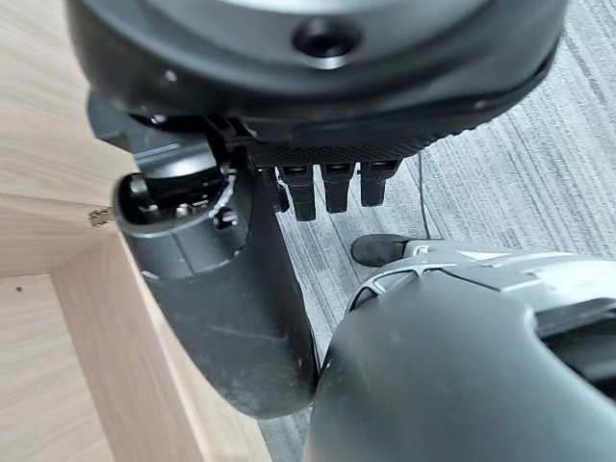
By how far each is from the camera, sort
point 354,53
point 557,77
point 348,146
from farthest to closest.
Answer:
point 557,77 → point 348,146 → point 354,53

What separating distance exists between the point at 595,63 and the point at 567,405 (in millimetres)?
796

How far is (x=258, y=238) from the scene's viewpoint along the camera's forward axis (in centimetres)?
6.4

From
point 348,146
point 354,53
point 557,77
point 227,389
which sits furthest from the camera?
point 557,77

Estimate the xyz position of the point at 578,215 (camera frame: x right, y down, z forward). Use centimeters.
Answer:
(50.7, -4.7, 54.1)

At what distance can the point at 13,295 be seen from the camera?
0.530m

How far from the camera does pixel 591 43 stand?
544 mm

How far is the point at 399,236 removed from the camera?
1.847 feet

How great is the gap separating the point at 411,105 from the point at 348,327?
0.272 ft

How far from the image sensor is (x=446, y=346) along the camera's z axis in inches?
2.70

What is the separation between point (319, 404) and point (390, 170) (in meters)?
0.081

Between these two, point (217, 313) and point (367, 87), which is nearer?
point (367, 87)

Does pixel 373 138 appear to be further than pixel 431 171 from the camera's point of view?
No

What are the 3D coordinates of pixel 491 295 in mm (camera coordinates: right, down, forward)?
(50, 15, 79)

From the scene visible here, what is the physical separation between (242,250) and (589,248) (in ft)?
2.360

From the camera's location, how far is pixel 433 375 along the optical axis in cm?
6.4

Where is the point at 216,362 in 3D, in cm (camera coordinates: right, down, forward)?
(-2.5, 3.4, 8.0)

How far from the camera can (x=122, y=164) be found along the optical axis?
410 millimetres

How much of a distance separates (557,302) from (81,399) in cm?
76.3

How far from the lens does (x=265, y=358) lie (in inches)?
3.24

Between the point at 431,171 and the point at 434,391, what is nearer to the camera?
the point at 434,391

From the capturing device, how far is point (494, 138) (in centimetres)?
56.4
